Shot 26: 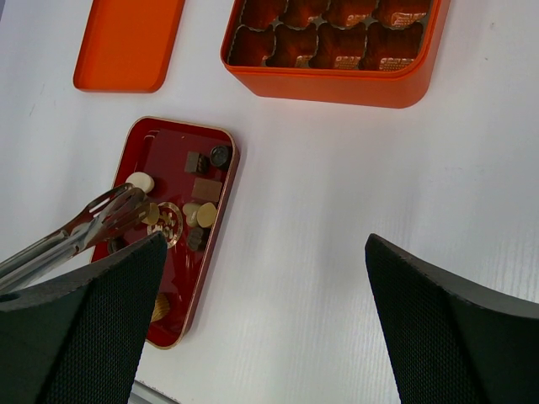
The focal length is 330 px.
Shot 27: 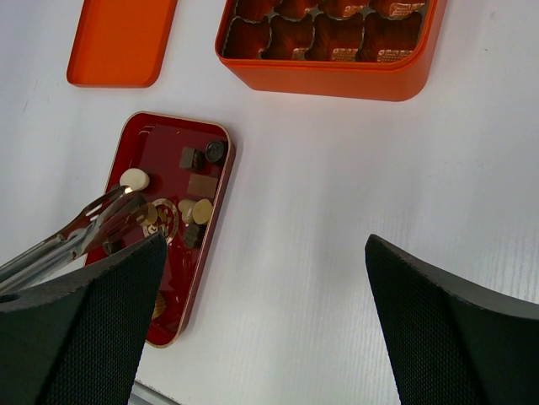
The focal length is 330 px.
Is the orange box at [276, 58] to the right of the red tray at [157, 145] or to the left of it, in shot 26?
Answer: right
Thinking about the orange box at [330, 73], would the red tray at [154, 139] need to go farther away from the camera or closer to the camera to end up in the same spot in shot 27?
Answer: closer
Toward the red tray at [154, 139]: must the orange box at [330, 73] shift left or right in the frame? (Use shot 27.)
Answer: left
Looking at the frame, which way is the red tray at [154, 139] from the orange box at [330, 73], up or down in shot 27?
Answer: down
